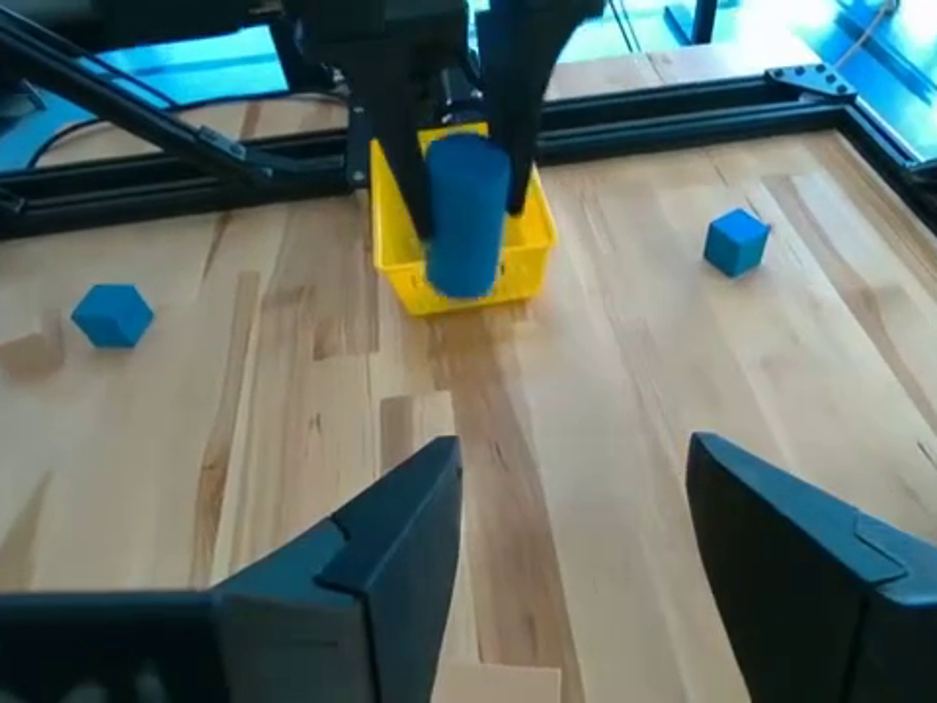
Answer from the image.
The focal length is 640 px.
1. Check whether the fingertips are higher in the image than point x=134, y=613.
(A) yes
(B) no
(A)
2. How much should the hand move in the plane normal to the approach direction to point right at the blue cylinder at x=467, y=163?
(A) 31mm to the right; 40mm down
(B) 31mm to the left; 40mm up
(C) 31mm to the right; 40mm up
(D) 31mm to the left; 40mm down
(B)
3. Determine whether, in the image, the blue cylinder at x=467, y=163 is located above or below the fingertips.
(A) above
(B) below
(A)
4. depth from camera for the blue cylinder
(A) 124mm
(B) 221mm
(B)
